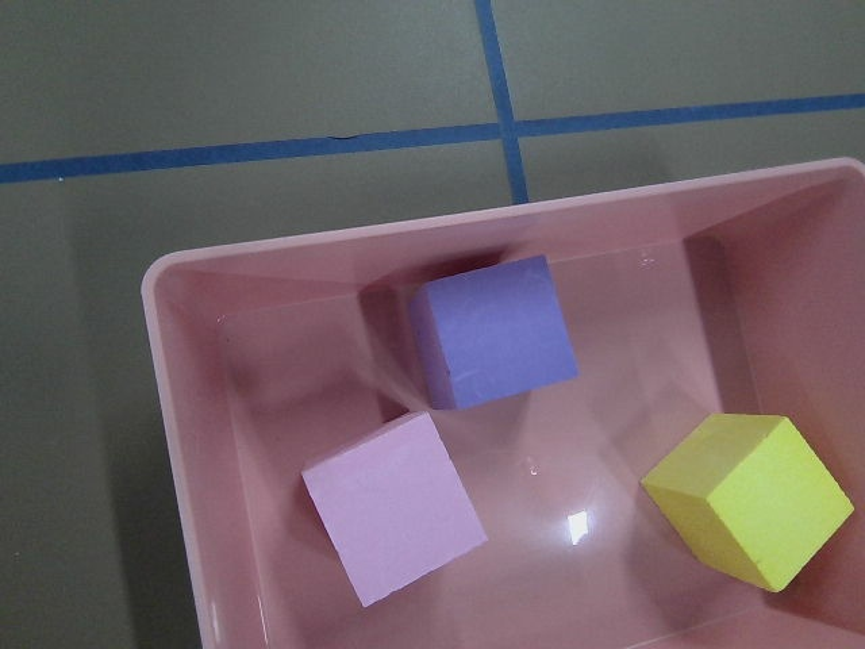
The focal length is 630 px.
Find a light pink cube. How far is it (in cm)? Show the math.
Pixel: (398, 514)
Opposite edges: (362, 441), (427, 572)
Size in the image = sqrt((427 - 362)^2 + (572 - 441)^2) = 146 px
True size ≈ 6.4 cm
Distance from the camera = focal length * true size / size in the image = 630 * 6.4 / 146 = 27.6 cm
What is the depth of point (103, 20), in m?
0.33
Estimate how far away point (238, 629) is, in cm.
25.7
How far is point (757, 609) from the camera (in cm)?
36.4
